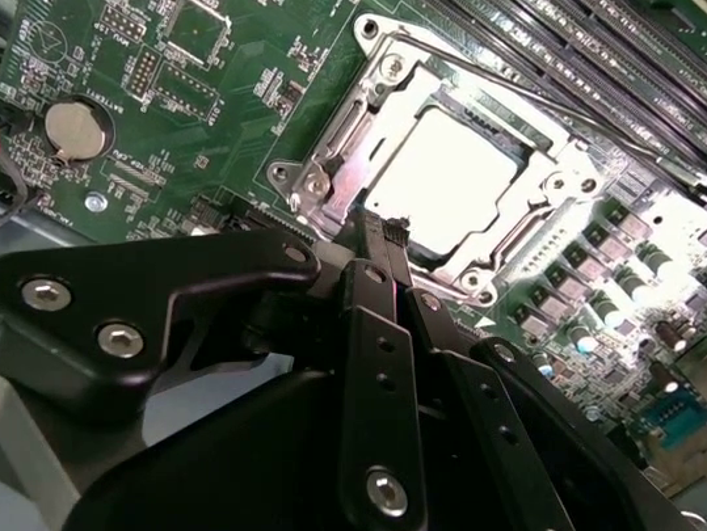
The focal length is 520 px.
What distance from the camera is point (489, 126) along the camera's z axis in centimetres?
17.4

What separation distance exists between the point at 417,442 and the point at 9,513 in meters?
0.284

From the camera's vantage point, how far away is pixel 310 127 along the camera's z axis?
177 mm

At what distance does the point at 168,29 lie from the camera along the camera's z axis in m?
0.161

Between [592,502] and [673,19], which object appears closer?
[592,502]

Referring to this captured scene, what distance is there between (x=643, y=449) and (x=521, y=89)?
0.561 ft

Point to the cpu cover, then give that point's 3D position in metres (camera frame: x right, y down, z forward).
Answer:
(348, 122), at (-0.002, -0.046, 0.169)

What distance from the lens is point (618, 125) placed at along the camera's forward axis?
0.568 ft

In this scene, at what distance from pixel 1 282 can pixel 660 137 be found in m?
0.192

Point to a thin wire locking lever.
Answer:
(516, 85)

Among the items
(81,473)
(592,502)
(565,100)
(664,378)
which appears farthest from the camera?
(664,378)

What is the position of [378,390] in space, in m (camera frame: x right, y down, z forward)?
(0.004, 0.019, 0.081)

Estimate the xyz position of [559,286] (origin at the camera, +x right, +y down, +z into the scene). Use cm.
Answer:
(7.8, 0.8, 20.1)

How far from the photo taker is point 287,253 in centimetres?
11.0

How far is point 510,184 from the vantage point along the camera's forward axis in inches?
7.11

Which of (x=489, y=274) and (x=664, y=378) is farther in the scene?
(x=664, y=378)

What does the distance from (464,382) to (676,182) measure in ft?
0.447

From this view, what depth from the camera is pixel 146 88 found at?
6.67 inches

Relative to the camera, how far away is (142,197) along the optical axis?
18.8 centimetres
